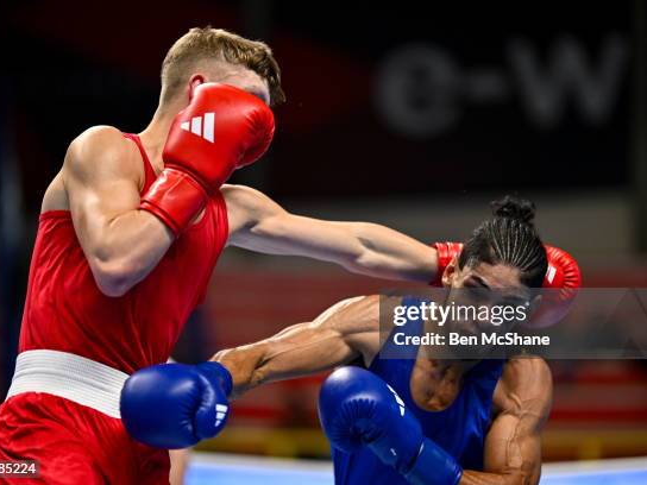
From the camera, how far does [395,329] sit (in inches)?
232

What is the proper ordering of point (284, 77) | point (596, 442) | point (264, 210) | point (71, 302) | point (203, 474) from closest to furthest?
1. point (71, 302)
2. point (264, 210)
3. point (203, 474)
4. point (596, 442)
5. point (284, 77)

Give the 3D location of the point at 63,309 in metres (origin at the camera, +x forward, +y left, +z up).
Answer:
(5.11, 0.57, -0.15)

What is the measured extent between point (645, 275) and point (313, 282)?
2.42 metres

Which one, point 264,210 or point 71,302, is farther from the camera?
point 264,210

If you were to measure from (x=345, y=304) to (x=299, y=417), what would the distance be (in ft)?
29.0

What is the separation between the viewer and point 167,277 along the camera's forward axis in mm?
5229

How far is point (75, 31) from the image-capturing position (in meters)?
19.7

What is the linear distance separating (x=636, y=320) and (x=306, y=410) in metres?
8.65

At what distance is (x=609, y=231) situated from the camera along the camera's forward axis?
19.3m

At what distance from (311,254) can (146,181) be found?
1.01m

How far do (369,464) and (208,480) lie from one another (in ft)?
14.4

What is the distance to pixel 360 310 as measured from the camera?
5934 millimetres

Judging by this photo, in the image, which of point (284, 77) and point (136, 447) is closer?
point (136, 447)

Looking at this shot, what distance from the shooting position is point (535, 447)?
224 inches

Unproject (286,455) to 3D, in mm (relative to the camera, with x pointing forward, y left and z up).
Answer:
(14265, 231, -1316)

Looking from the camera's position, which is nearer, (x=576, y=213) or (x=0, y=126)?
(x=0, y=126)

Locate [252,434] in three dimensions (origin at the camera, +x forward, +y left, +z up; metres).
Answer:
(14.78, 0.45, -1.23)

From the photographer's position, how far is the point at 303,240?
20.1 ft

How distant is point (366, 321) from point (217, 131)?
96 centimetres

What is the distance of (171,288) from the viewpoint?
17.2 feet

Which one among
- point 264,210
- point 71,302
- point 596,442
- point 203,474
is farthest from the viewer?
point 596,442

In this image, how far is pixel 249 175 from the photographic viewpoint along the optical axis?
58.0ft
